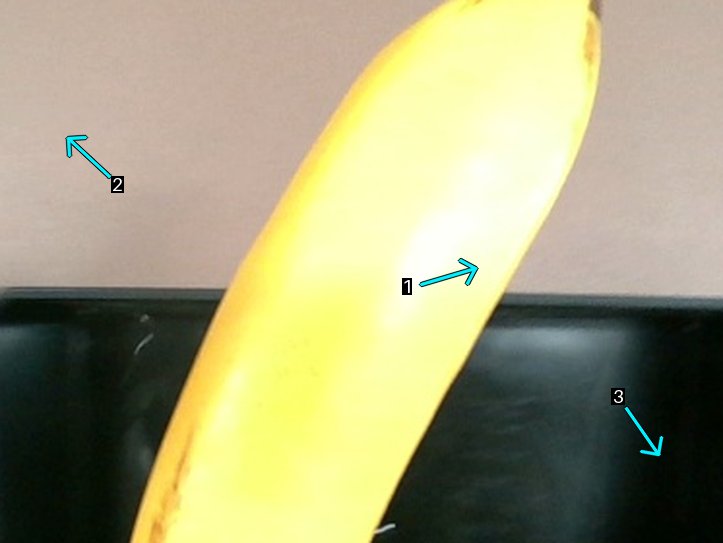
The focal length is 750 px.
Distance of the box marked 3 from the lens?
About 0.378 meters

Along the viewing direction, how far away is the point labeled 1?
About 0.107 meters

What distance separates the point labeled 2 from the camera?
About 0.356 meters

